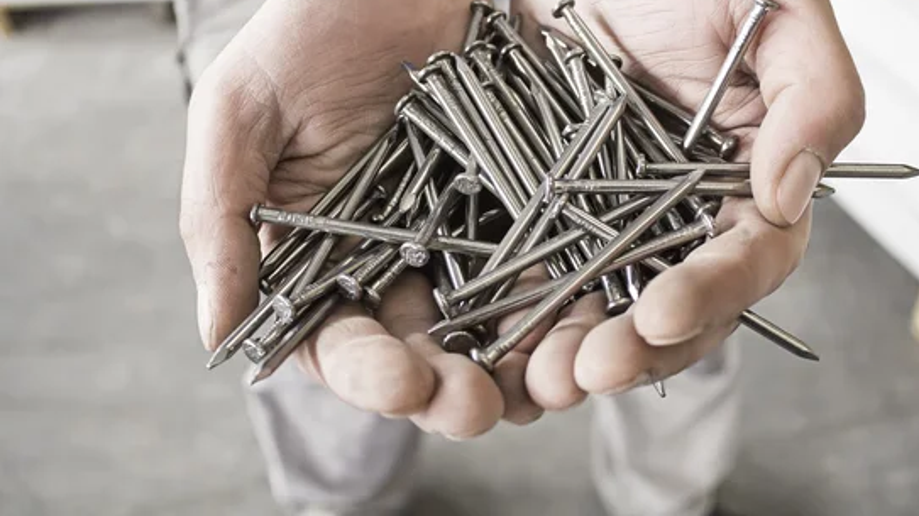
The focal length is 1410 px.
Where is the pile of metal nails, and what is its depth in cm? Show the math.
Pixel: (513, 193)
Edge pixels: (214, 356), (909, 168)
Span in the image = √((909 − 214)² + (356 − 168)²) = 720 px
Actual span ≈ 24.9 cm
Depth = focal length × actual span / span in the image = 1410 × 24.9 / 720 = 48.8 cm
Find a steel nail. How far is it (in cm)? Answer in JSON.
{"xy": [728, 68], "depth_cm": 47.9}
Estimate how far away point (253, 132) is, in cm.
47.1
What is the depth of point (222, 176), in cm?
45.5
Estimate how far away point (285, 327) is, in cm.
44.9
